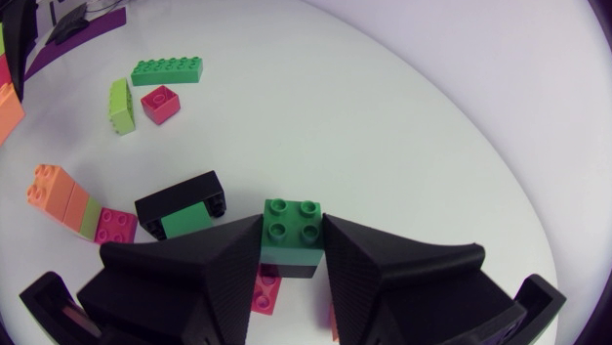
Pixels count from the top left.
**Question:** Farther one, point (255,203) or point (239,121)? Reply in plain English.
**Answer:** point (239,121)

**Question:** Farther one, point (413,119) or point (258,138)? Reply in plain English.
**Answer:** point (413,119)

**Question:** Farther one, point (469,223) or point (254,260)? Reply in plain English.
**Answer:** point (469,223)

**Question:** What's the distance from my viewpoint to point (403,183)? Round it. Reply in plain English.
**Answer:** It's about 9 inches away.

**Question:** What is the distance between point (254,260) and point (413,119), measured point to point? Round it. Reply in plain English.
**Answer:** Best guess: 12 inches.

